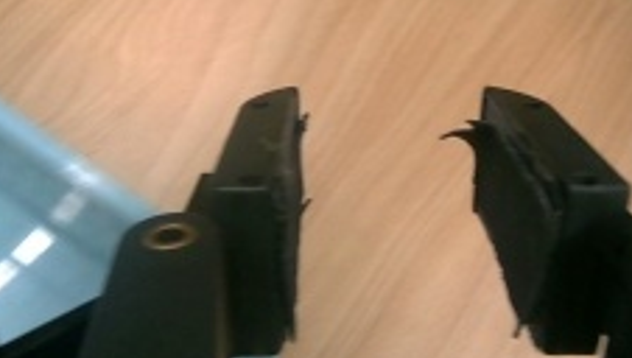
Question: For this image, is the point at <611, 183> less than 4cm away from the camera? Yes or no?
Answer: no

Question: Depth of the point at <518, 155> from the viewer, in cm?
Answer: Looking through the camera, the point at <518, 155> is about 8.9cm away.

Question: Say how far the point at <611, 183> is from the point at <37, 295>. (in cm)
Answer: As the crow flies, the point at <611, 183> to the point at <37, 295> is 19.4cm.

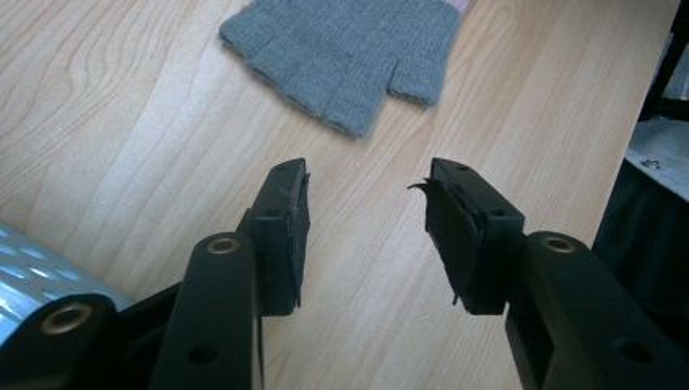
Question: For this image, is the point at <88, 137> less than 8cm away from the camera? Yes or no?
Answer: no

Question: Depth of the point at <101, 195> from the viewer, in cm?
Answer: Looking through the camera, the point at <101, 195> is about 15.6cm away.

Question: Say how far the point at <420, 374> is from the point at <88, 137>. (in cm)
Answer: As the crow flies, the point at <420, 374> to the point at <88, 137> is 19.2cm.

